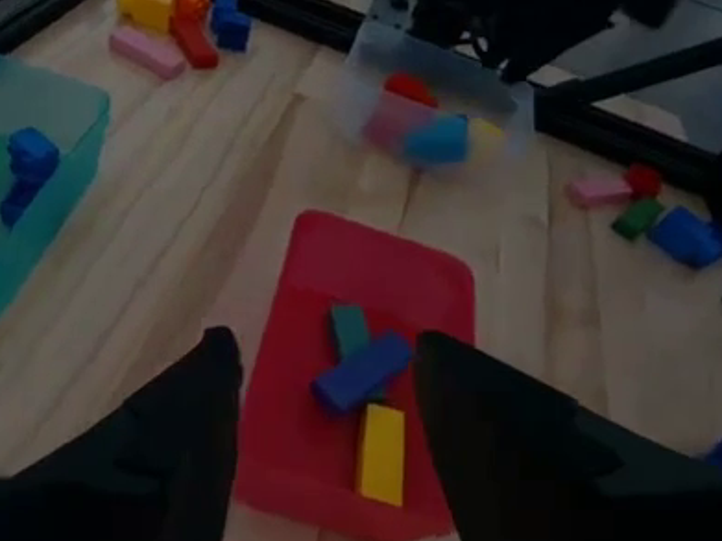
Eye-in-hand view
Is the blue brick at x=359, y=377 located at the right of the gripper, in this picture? yes
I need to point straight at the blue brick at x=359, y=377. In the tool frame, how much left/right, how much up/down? 3.9cm to the right, 14.3cm down
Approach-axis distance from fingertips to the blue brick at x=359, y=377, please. 22.9cm
